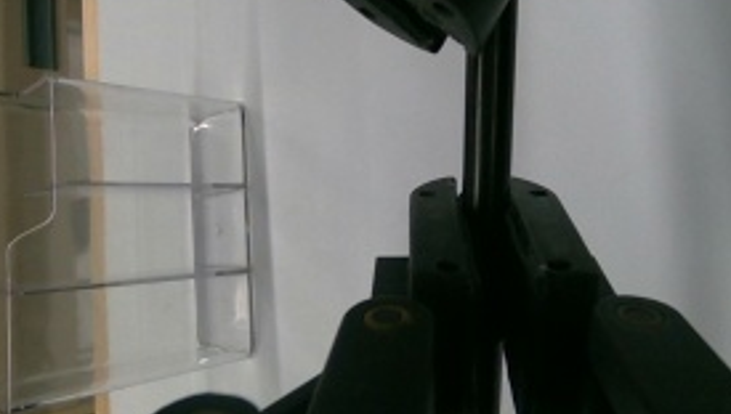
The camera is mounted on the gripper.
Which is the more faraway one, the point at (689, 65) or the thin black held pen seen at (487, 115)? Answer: That's the point at (689, 65).
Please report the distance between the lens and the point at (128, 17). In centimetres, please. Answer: 40.3 centimeters from the camera.
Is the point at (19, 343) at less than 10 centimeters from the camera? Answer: no
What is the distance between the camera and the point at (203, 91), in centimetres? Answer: About 32.7 centimeters from the camera.
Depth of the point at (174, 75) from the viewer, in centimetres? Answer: I'd estimate 35.3 centimeters.
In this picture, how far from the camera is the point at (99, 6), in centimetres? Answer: Somewhere near 44.1 centimeters.
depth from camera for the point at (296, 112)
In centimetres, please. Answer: 26.4 centimeters or so.
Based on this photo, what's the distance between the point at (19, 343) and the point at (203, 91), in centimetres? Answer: Estimated: 15.9 centimeters.
